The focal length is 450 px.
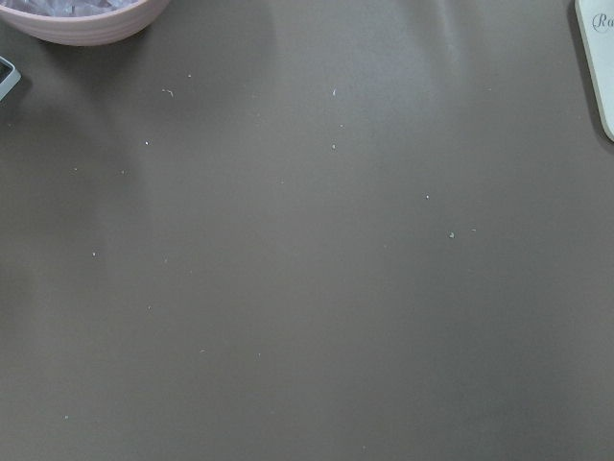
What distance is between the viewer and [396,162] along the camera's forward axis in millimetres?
474

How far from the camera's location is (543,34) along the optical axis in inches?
21.78

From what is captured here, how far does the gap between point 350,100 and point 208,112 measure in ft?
0.488

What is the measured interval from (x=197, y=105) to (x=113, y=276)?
0.581ft

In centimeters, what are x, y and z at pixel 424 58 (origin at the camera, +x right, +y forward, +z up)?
(13.2, 50.3, 19.7)

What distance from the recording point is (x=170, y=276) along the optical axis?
1.311 feet

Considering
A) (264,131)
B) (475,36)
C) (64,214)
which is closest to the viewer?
(64,214)

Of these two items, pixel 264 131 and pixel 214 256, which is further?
pixel 264 131

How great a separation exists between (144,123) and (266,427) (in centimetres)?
29.9

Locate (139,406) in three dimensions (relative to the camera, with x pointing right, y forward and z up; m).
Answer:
(-0.142, 0.377, -0.147)

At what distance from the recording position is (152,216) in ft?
1.324

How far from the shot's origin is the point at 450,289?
18.33 inches

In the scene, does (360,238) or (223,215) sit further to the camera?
(360,238)

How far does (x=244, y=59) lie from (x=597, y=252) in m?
0.454

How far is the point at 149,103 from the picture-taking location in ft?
1.375

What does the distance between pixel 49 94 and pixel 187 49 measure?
132mm

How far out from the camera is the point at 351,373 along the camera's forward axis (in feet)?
1.397

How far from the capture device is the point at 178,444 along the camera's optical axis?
1.246 ft

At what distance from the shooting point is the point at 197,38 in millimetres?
441

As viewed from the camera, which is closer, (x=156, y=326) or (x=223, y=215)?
(x=156, y=326)

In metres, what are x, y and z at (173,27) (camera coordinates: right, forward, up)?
(-0.131, 0.436, 0.201)

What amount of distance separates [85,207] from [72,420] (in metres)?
0.177

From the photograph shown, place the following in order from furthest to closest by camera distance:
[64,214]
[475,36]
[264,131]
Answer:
[475,36]
[264,131]
[64,214]
